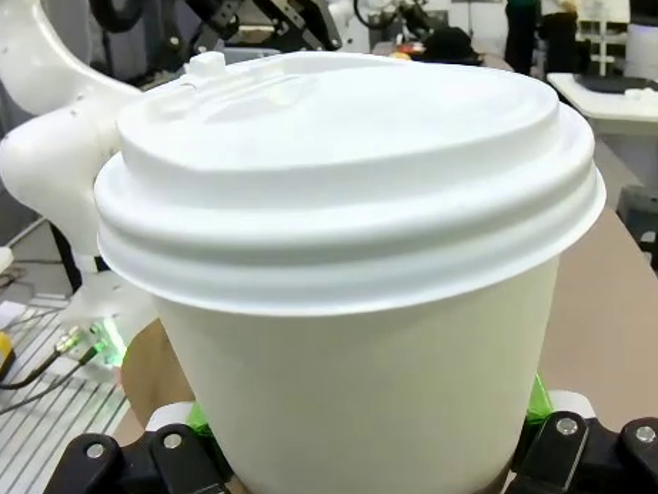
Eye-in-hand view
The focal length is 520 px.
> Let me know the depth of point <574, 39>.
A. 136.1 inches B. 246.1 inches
A. 136.1 inches
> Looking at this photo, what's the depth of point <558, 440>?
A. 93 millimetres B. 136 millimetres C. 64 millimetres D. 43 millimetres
A. 93 millimetres
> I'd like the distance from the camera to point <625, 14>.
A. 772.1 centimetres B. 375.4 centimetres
B. 375.4 centimetres
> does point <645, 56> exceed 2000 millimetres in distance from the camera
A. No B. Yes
B. Yes
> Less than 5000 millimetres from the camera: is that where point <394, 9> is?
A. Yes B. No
A. Yes
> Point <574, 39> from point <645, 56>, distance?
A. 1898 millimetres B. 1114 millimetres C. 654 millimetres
C. 654 millimetres
